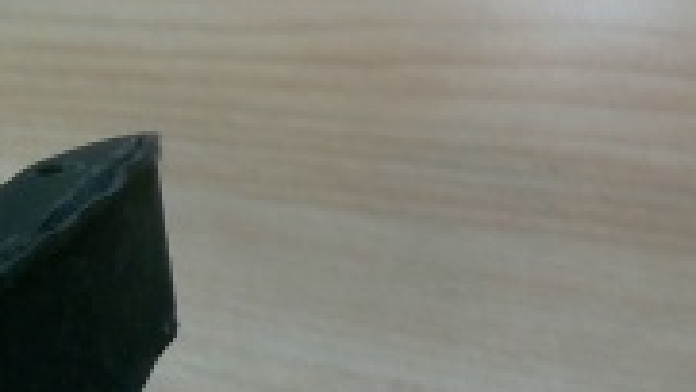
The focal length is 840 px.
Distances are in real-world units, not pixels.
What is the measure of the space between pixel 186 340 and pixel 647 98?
92mm

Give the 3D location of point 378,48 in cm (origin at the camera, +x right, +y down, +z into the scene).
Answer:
(0.6, -2.9, 16.4)

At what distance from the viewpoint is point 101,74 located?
16.3cm

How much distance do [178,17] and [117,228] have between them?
0.095 m

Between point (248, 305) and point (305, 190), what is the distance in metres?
0.022

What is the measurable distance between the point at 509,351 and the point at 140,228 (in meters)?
0.062

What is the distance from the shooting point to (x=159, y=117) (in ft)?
0.514

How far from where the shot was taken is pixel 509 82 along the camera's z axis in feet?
0.516

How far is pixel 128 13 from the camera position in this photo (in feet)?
0.565

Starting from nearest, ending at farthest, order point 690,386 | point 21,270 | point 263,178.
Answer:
1. point 21,270
2. point 690,386
3. point 263,178

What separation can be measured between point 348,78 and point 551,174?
43 mm

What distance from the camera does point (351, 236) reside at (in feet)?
0.459

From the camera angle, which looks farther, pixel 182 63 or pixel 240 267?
pixel 182 63

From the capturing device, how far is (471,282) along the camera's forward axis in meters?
0.133

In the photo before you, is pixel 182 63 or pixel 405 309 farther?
pixel 182 63

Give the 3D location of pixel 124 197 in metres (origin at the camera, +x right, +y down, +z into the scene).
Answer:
(-0.021, 0.000, 0.085)

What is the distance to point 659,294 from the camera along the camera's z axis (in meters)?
0.130

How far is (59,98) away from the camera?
160 mm

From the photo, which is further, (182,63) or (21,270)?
(182,63)

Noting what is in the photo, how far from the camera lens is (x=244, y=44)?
0.166m

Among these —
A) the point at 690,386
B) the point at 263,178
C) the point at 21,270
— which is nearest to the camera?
the point at 21,270

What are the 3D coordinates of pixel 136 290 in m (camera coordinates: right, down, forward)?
(-0.020, 0.009, 0.089)

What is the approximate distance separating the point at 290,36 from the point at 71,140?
0.142 ft
